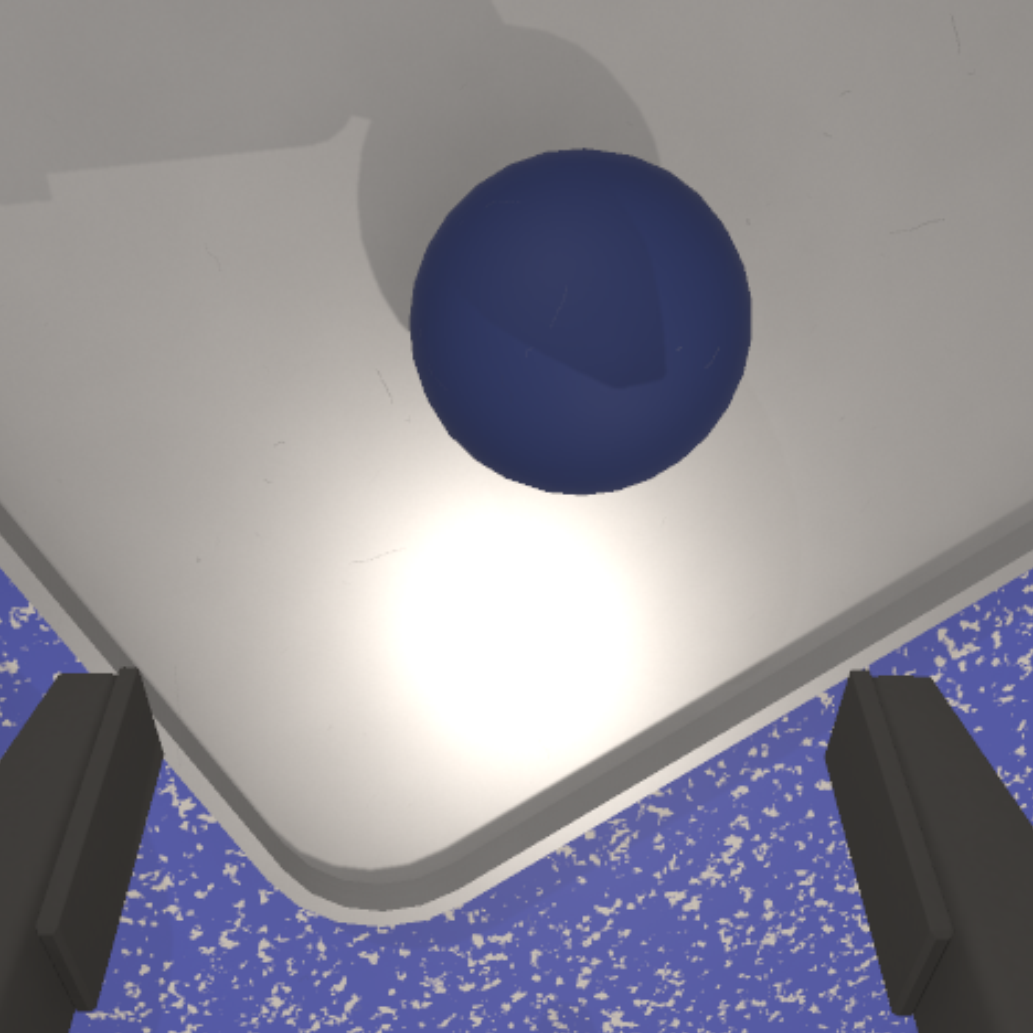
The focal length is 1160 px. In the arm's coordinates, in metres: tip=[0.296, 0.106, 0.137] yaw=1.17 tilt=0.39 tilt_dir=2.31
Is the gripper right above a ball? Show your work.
Ball: at (581, 321)
Going straight down, the gripper lands at: (401, 438)
Gap right in the image ~ 0.021 m
Gap up in the image ~ 0.032 m
Image right, in the arm's axes = (cos(yaw), sin(yaw)) = (cos(1.17), sin(1.17)) = (0.390, 0.921)
Image up, in the arm's axes = (-sin(yaw), cos(yaw)) = (-0.921, 0.390)
Move = gap right * image right + gap up * image up = 0.021 * (0.390, 0.921) + 0.032 * (-0.921, 0.390) = (-0.021, 0.032) m
Goal = tip + move = (0.296, 0.106) + (-0.021, 0.032) = (0.275, 0.138) m
Distance to move = sqrt((-0.021)**2 + 0.032**2) = 0.038 m
Lined up (within 0.02 m)? 0.038 >= 0.02, so no
